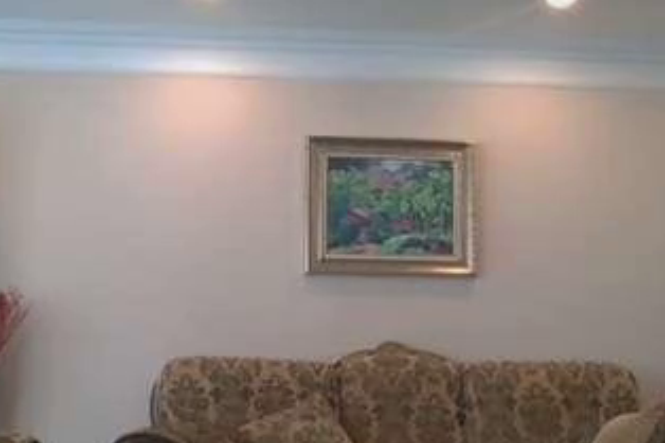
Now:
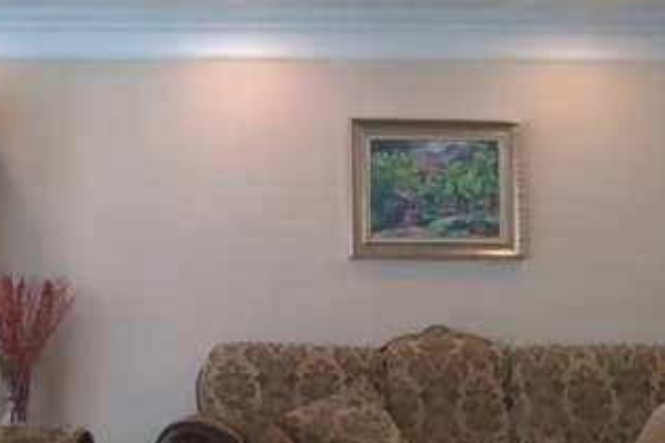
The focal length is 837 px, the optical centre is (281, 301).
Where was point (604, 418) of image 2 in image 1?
[554, 433]
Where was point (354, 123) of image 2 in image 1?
[311, 141]
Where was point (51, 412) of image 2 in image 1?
[1, 425]
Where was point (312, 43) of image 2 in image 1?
[270, 61]
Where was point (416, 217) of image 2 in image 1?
[371, 234]
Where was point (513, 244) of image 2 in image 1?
[466, 262]
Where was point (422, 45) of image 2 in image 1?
[379, 66]
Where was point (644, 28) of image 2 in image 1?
[594, 55]
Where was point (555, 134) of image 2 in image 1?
[508, 155]
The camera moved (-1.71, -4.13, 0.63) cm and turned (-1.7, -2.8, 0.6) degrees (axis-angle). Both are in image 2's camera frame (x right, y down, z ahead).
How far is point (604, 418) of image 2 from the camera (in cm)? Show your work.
Same point in image 1: (554, 433)
Lens distortion: small
Corrected for the turn = (554, 433) rotated by (1.7, 2.8, -0.6) degrees = (600, 407)
Disparity in y = 407 - 418 = -11 px
Pixels from centre = 407 - 301 = 106 px
Depth = (focal length * move down - pixels from centre * move ahead) / disparity = (837 * (-4.13) - 106 * 0.63) / (-11) = (-3456.81 - 66.78) / (-11) = -3523.59 / (-11) = 320.3 cm
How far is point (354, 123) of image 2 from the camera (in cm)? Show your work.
Same point in image 1: (311, 141)
Lens distortion: small
Corrected for the turn = (311, 141) rotated by (1.7, 2.8, -0.6) degrees = (351, 114)
Disparity in y = 114 - 123 = -9 px, too small to triangulate
Depth ~ 363.0 cm
